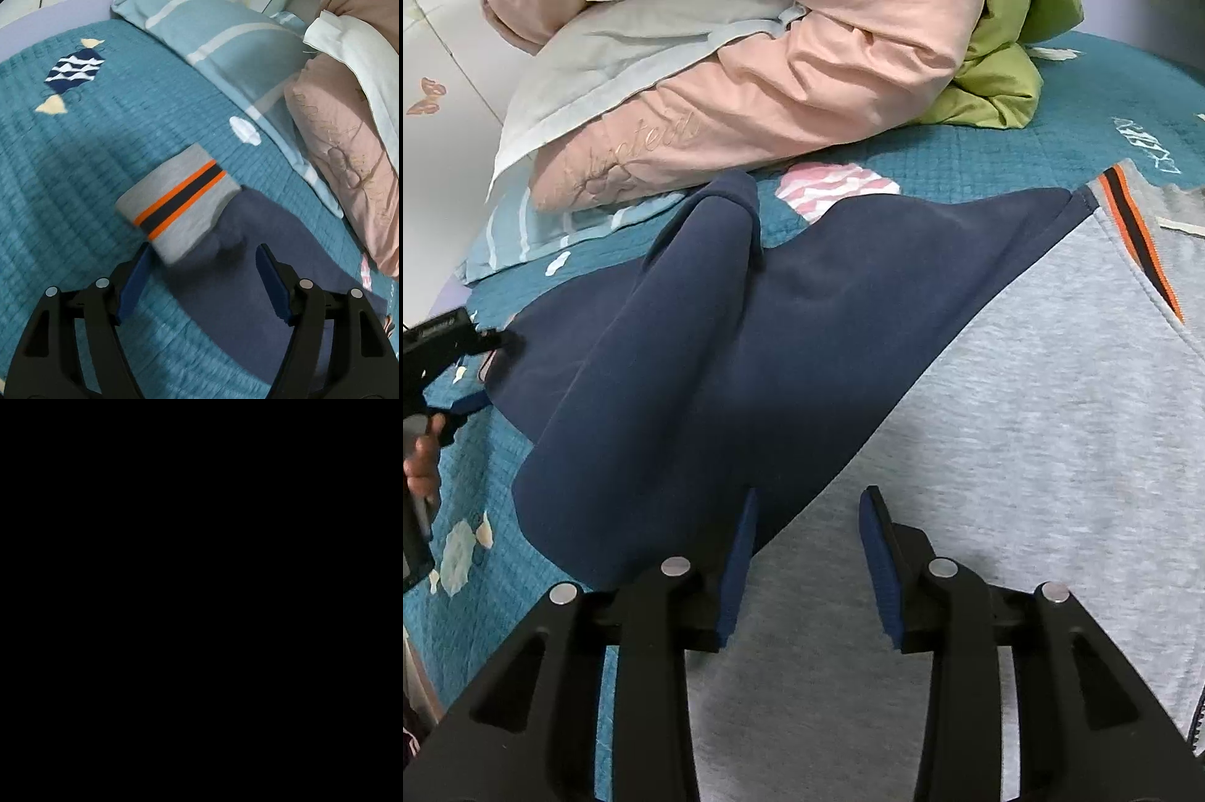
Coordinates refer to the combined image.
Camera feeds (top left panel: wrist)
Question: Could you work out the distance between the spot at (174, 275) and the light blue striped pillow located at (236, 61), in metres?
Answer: About 0.259 m, straight-line.

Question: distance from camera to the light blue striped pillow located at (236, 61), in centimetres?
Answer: Somewhere near 20.3 cm.

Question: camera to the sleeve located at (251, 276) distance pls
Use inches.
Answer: 4.9 in, roughly.

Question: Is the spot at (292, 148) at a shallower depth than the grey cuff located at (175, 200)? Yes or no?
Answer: no

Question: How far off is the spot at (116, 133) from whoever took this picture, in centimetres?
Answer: It's roughly 13.7 cm from the lens.

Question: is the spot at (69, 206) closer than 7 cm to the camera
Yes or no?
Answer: no

